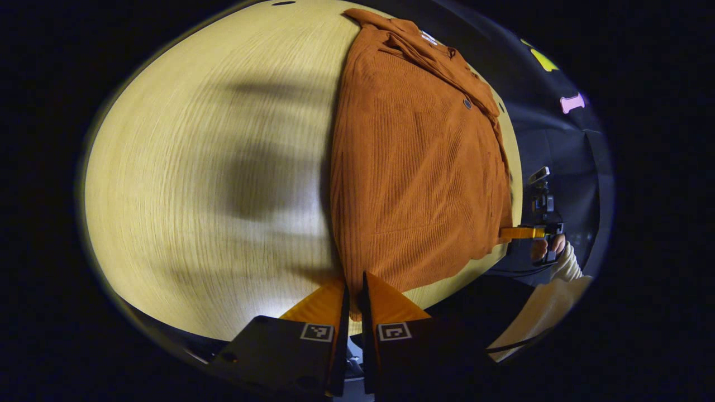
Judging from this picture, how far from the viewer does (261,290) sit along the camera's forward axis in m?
0.10

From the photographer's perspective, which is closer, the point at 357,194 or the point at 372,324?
the point at 372,324

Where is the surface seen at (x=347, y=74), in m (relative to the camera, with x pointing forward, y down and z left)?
(0.114, -0.125, 0.008)

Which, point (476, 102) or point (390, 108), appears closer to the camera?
point (390, 108)

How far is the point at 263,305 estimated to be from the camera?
10.3 cm

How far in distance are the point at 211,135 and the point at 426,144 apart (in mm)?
179

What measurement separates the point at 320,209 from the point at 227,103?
11.8 cm

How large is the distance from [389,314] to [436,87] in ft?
0.88

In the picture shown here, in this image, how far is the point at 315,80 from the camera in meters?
0.11

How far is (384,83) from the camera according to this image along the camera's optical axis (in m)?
0.13

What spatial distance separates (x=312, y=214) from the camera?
0.12 m

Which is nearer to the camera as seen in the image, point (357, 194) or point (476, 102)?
point (357, 194)

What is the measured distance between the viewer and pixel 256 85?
0.298 ft

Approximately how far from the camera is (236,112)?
8.9cm

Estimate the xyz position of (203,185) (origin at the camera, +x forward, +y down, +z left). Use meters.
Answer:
(0.084, -0.014, 0.101)

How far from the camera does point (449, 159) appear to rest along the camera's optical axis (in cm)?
17.1

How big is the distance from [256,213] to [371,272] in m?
0.10
